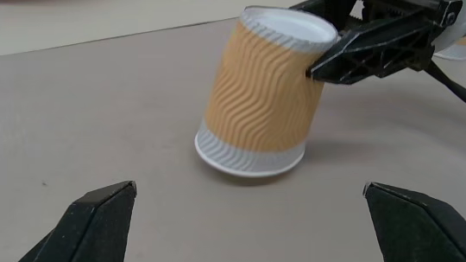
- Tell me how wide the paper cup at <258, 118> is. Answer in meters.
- Around 0.06 m across.
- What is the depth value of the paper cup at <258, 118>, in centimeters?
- Its depth is about 20 cm.
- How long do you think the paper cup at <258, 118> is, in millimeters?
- That's around 104 mm.
